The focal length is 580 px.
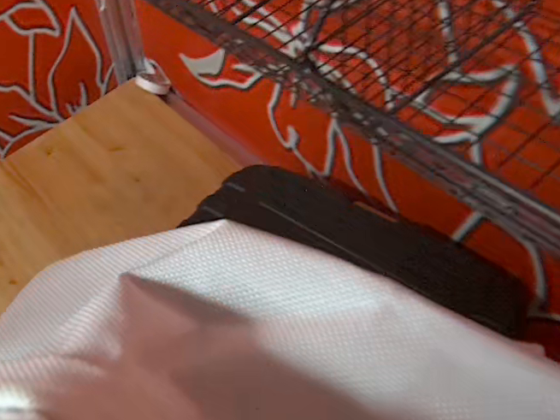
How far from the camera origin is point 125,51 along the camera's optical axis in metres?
0.751

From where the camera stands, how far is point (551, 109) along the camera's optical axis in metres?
0.389

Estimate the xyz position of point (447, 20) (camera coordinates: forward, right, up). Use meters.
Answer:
(0.403, 0.097, 0.111)

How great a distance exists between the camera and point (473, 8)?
0.386 m

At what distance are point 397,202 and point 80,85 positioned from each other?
45.4 cm

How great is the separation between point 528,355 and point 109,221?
48.9cm

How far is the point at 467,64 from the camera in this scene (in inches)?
16.21

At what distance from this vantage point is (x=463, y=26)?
1.305ft

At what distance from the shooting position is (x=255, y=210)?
0.507 meters

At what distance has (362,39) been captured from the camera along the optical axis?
46.4 cm

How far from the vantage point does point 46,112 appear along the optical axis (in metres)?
0.735

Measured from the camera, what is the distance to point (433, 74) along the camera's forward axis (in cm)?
43.4

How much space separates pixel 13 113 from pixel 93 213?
0.701 ft

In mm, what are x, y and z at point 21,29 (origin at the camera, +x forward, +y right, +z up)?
(651, -314, 210)

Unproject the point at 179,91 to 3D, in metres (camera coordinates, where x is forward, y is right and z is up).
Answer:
(0.737, -0.133, 0.144)
